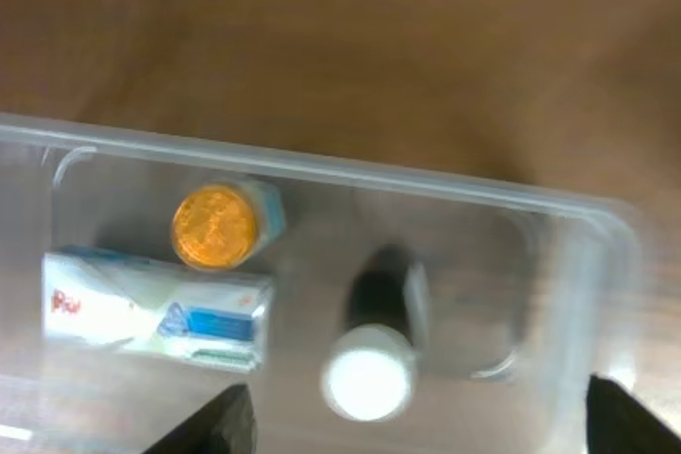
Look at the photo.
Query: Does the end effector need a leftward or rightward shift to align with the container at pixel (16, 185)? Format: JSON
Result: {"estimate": "left"}
